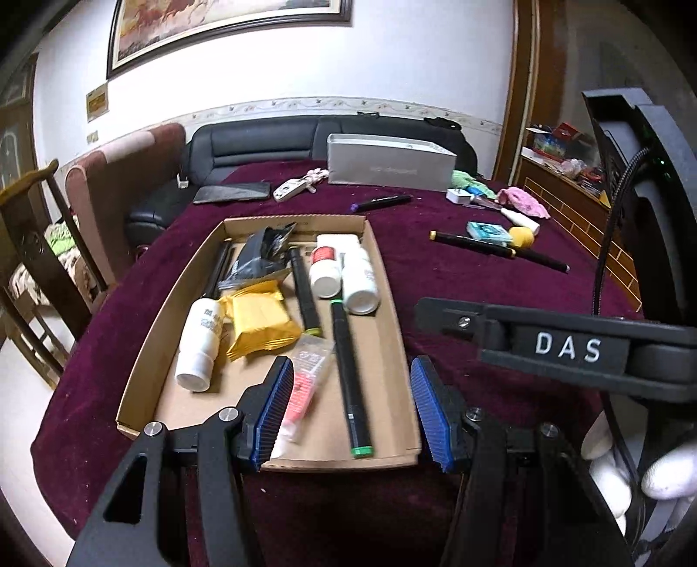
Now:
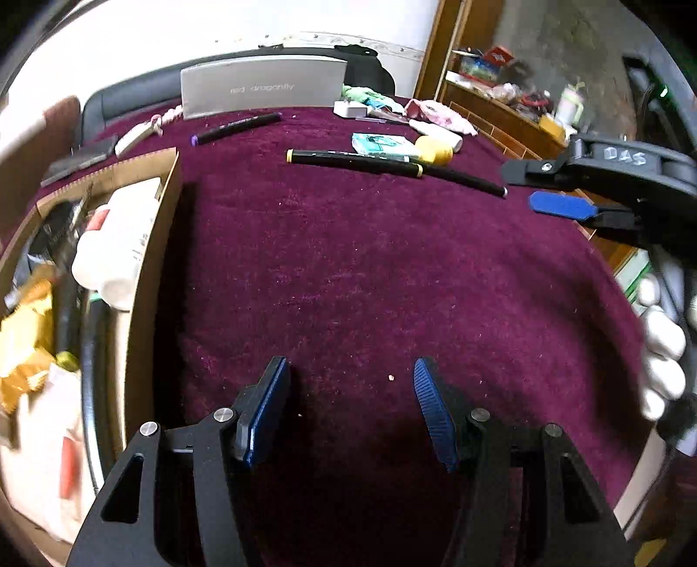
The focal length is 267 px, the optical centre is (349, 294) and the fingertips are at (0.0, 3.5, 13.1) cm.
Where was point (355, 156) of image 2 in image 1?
[473, 241]
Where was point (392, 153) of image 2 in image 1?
[495, 240]
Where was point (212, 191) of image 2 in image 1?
[386, 251]
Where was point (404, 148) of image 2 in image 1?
[503, 235]
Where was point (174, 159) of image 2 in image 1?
[364, 224]
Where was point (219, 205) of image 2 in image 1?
[396, 262]
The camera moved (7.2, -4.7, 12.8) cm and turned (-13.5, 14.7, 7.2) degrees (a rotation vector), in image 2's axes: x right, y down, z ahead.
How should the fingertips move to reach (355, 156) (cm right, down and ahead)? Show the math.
Match in image 1: (473, 241)
Lens distortion: too large to triangulate
Estimated depth ≈ 24.8 cm
Right of the camera ≈ 0.6 cm
Down from the camera ≈ -14.1 cm
From the fingertips = (right, down, depth) - fingertips = (0.6, -14.1, 24.8) - (0.0, 3.5, 13.1) = (0.6, -17.6, 11.7) cm
Would closing now pinch that exact spot? no
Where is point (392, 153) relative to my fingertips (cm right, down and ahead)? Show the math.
Match in image 1: (495, 240)
Lens distortion: too large to triangulate
Estimated depth ≈ 27.0 cm
Right of the camera ≈ 4.9 cm
Down from the camera ≈ -15.9 cm
From the fingertips = (right, down, depth) - fingertips = (4.9, -15.9, 27.0) - (0.0, 3.5, 13.1) = (4.9, -19.4, 13.9) cm
Would closing now pinch that exact spot? no
